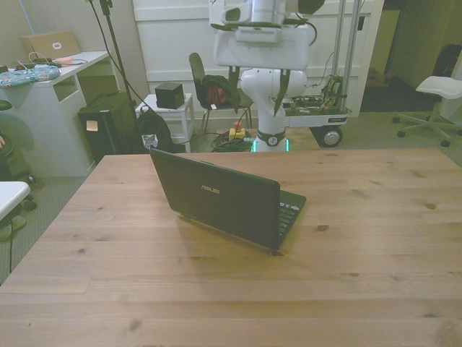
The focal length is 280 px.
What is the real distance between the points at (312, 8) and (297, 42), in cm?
12.2
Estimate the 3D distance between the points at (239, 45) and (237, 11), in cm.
6.1
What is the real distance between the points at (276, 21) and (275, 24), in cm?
0.7
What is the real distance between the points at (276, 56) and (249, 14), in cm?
9.2
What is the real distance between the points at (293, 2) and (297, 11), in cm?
3.1
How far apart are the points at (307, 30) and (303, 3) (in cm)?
10.6
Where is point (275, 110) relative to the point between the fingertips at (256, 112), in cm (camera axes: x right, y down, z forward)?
3.8, 0.1, -2.1
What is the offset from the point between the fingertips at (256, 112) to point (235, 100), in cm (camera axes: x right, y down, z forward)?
-4.6, -2.4, -0.8
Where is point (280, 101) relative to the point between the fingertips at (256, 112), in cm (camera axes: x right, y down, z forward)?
4.8, -1.7, -2.9
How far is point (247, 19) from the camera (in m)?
0.537
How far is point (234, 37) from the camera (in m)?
0.573
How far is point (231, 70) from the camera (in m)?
0.597
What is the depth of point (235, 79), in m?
0.600
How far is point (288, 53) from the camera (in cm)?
55.6
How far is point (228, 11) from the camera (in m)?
0.547
